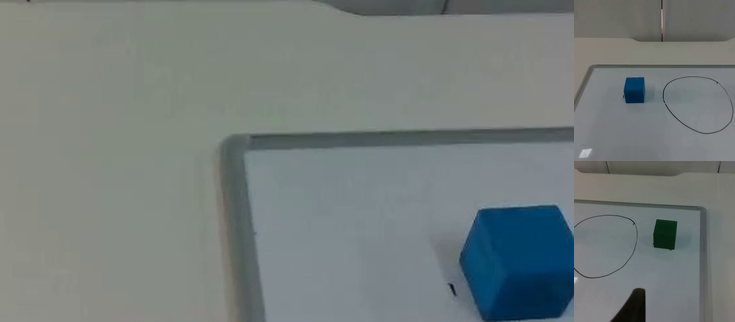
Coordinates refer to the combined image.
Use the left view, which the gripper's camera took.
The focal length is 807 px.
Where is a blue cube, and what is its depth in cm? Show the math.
Pixel: (522, 260)
Opposite edges: (520, 206), (526, 319)
Size in pixels = √((526 - 520)² + (319 - 206)²) = 113 px
Real size ≈ 6.8 cm
Distance = focal length × real size / size in pixels = 807 × 6.8 / 113 = 48.6 cm
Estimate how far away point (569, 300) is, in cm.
48.6
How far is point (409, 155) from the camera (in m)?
0.60
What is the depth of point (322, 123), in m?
0.63
